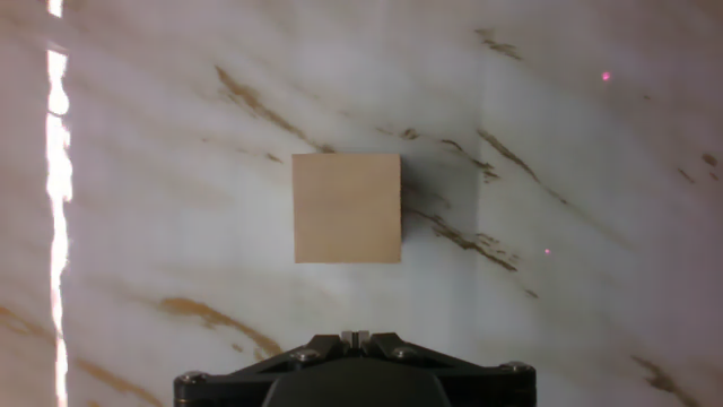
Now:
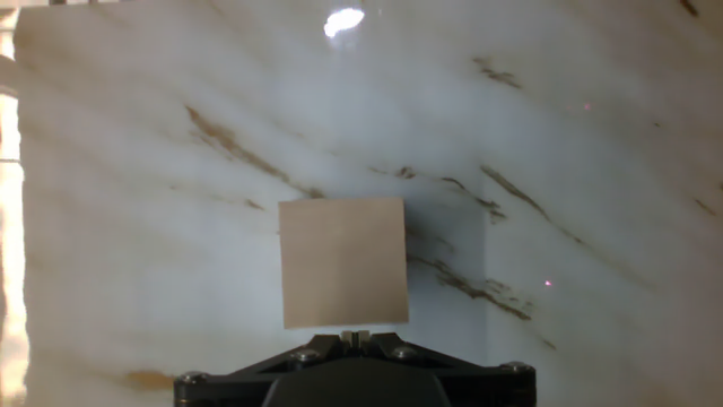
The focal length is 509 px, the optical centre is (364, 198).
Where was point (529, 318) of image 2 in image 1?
[515, 269]
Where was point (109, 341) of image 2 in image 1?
[145, 271]
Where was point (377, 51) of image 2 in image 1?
[388, 20]
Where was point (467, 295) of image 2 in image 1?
[459, 246]
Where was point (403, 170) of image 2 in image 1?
[407, 131]
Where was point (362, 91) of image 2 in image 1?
[372, 57]
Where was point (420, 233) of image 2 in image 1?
[420, 189]
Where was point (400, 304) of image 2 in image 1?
[394, 248]
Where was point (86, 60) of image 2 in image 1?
[127, 22]
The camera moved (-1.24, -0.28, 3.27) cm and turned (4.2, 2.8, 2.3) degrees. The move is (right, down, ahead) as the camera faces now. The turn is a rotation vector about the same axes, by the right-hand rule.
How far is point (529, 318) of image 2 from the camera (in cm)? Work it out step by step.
Same point in image 1: (515, 269)
Lens distortion: small
Corrected for the turn = (515, 269) rotated by (-4.2, -2.8, -2.3) degrees = (493, 301)
Shift in x = 493 - 529 = -36 px
Pixels from centre = 493 - 364 = 129 px
Depth = (focal length × move right - pixels from centre × move ahead) / shift = (509 × (-1.24) - 129 × 3.27) / (-36) = (-631.16 - 421.83) / (-36) = -1052.99 / (-36) = 29.2 cm
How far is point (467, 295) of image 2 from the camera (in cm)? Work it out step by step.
Same point in image 1: (459, 246)
Lens distortion: small
Corrected for the turn = (459, 246) rotated by (-4.2, -2.8, -2.3) degrees = (437, 280)
Shift in x = 437 - 467 = -30 px
Pixels from centre = 437 - 364 = 73 px
Depth = (focal length × move right - pixels from centre × move ahead) / shift = (509 × (-1.24) - 73 × 3.27) / (-30) = (-631.16 - 238.71) / (-30) = -869.87 / (-30) = 29.0 cm
